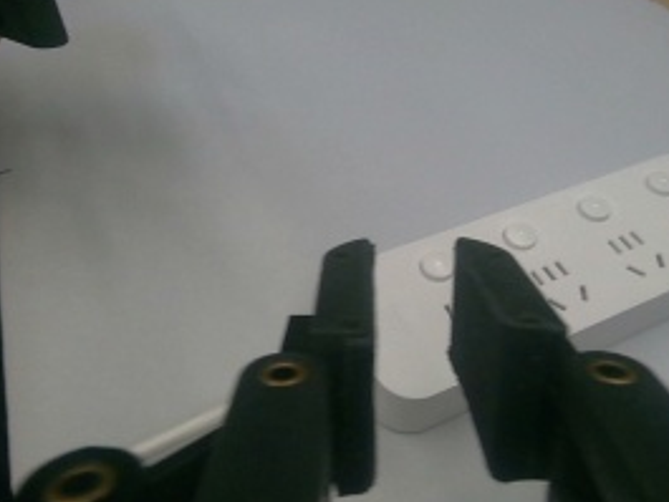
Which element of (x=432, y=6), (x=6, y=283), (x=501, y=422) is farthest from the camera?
(x=432, y=6)

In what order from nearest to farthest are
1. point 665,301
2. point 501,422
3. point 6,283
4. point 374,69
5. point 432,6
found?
1. point 501,422
2. point 665,301
3. point 6,283
4. point 374,69
5. point 432,6

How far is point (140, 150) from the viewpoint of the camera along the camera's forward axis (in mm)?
330

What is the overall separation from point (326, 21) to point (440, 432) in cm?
32.8

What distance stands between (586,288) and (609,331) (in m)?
0.023

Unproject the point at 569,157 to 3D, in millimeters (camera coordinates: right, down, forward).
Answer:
(142, -57, 327)

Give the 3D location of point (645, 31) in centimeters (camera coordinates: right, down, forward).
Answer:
(24.4, -17.3, 42.0)

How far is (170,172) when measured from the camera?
318 mm

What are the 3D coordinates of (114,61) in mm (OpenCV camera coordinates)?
(-154, -133, 389)

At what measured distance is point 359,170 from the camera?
32.1 centimetres

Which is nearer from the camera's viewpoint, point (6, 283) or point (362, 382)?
point (362, 382)

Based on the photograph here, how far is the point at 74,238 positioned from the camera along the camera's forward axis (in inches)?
11.29

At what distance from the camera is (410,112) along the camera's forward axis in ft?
1.164

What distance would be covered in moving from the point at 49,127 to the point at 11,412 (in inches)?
7.41

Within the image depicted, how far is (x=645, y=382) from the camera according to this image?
0.064 meters

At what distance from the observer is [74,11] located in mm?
431

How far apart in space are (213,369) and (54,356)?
0.232 ft

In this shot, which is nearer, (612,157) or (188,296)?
(188,296)

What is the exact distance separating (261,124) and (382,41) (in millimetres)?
129

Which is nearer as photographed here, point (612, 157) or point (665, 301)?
point (665, 301)

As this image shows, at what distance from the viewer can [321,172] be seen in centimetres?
31.8

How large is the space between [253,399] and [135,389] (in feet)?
0.617

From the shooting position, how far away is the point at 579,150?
0.331m
